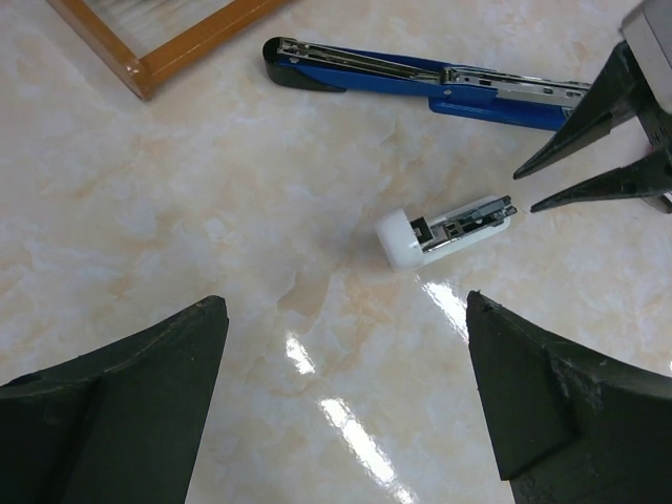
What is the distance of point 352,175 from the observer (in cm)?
31.9

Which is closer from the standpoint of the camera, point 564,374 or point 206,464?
point 564,374

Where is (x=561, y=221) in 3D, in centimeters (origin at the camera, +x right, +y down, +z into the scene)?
(18.5, -2.7, 34.3)

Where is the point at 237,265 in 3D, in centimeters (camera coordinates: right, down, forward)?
(-7.3, 0.9, 28.9)

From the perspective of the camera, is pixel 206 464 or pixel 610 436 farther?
pixel 206 464

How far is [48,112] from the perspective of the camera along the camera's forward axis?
289mm

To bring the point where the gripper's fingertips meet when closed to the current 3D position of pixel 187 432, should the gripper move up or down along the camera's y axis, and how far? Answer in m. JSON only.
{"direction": "down", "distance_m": 0.031}

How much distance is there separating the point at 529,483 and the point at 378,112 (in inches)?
11.53

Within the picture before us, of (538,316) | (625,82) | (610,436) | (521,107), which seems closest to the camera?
(610,436)

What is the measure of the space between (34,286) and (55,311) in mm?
22

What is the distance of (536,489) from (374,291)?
21.3 centimetres

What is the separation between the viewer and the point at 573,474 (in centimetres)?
7.7

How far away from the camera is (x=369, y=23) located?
1.154 ft

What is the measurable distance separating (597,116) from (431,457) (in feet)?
0.786

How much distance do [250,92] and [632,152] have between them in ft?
1.128

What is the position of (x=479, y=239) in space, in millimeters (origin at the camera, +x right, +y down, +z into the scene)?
(109, -10, 325)

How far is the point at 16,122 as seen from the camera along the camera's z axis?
28.3 cm

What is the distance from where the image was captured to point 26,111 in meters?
0.286

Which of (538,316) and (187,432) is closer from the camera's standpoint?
(187,432)

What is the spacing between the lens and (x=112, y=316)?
26.8 cm

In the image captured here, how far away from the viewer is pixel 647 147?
1.232ft

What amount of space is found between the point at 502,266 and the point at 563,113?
15.2cm

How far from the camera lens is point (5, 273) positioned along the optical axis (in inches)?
10.33

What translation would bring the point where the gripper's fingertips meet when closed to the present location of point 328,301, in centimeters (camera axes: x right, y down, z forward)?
(-1.0, 1.6, 14.6)

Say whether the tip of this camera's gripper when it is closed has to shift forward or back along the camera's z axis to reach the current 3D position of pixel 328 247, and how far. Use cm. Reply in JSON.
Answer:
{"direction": "forward", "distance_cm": 15.4}

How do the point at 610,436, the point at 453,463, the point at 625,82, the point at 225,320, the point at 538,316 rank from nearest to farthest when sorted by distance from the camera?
the point at 610,436
the point at 225,320
the point at 625,82
the point at 453,463
the point at 538,316

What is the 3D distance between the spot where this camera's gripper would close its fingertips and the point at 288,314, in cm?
14.6
